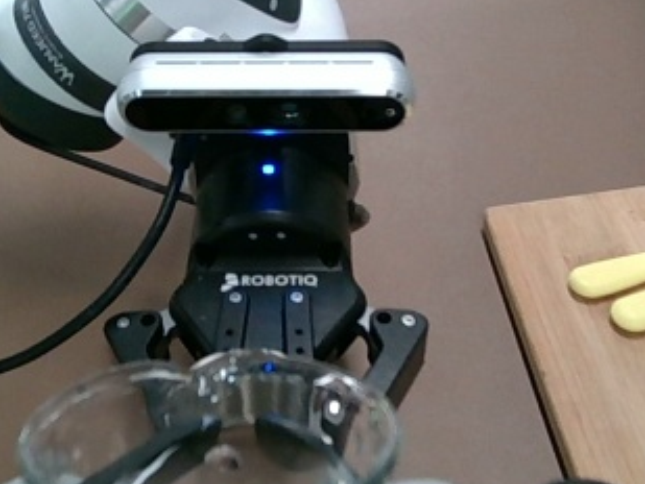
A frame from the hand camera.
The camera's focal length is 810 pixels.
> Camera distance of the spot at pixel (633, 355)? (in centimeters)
42.2 cm
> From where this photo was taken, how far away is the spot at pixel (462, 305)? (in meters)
0.478 m
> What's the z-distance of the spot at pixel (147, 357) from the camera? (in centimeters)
26.0 cm
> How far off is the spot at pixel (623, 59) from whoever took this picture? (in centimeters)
64.0 cm
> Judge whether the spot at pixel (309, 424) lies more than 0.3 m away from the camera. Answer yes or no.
no
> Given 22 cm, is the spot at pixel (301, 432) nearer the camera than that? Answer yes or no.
yes
